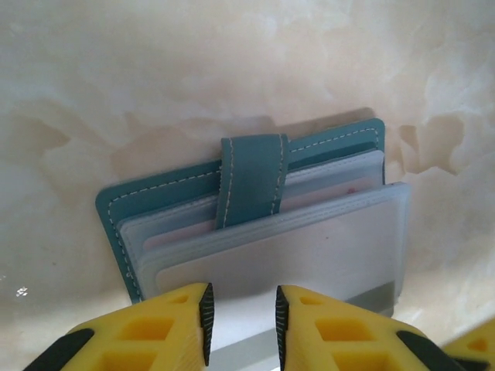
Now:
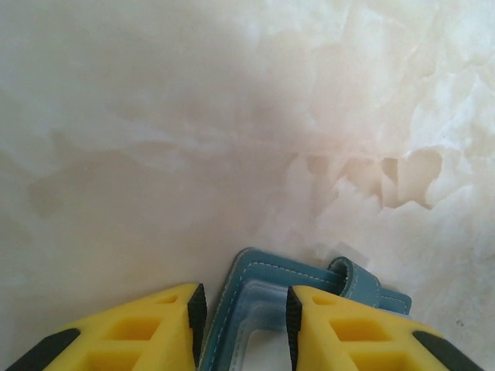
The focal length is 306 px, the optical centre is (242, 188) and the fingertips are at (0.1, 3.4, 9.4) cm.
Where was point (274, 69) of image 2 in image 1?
[291, 53]
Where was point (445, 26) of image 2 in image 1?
[451, 1]
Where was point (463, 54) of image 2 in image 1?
[473, 23]
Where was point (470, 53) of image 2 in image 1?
[481, 22]
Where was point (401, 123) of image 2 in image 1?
[415, 92]
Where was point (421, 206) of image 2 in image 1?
[446, 172]
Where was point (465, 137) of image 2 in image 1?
[486, 103]
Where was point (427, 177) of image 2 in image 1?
[449, 142]
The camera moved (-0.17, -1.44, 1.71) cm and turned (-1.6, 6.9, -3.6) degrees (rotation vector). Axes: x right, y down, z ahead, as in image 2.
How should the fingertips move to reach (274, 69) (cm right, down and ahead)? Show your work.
Match in image 1: (291, 53)
Lens distortion: small, but the parallax is too slight for a reliable depth
Depth by eye ≈ 8.4 cm
Right of the camera = (x − centre x) × depth / focal length = (274 − 242) × 8.4 / 306 = 0.9 cm
Down from the camera = (y − centre y) × depth / focal length = (69 − 188) × 8.4 / 306 = -3.3 cm
Offset = (right, down, depth) − fingertips = (0.9, -3.3, 8.4) − (0.1, 3.4, 9.4) = (0.8, -6.7, -1.0) cm
Would the fingertips close on that exact spot? no
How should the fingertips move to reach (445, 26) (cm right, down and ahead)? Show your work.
Match in image 1: (451, 1)
Lens distortion: small
Corrected for the turn = (451, 1) rotated by (1.6, -6.9, 3.6) degrees = (414, 15)
Parallax in x = 414 − 445 = -31 px
Pixels from centre = 414 − 242 = 172 px
Depth = (focal length × move right − pixels from centre × move ahead) / parallax = (306 × (-0.17) − 172 × 1.71) / (-31) = (-52.02 − 294.12) / (-31) = -346.14 / (-31) = 11.2 cm
Right of the camera ≈ 7.6 cm
Down from the camera ≈ -6.0 cm
Offset = (right, down, depth) − fingertips = (7.6, -6.0, 11.2) − (0.1, 3.4, 9.4) = (7.5, -9.4, 1.8) cm
Would the fingertips close on that exact spot? no
